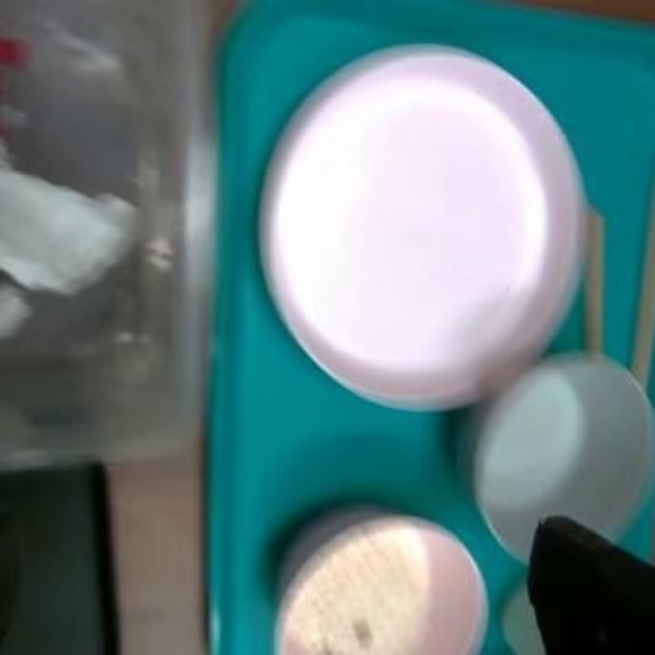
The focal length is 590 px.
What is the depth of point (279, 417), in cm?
32.9
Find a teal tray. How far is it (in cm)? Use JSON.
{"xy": [315, 452], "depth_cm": 33.8}
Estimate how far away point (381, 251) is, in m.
0.328
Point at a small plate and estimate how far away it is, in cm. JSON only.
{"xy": [424, 208], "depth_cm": 33.2}
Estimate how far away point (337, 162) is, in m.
0.312
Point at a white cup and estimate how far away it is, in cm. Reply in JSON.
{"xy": [564, 463], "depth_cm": 38.3}
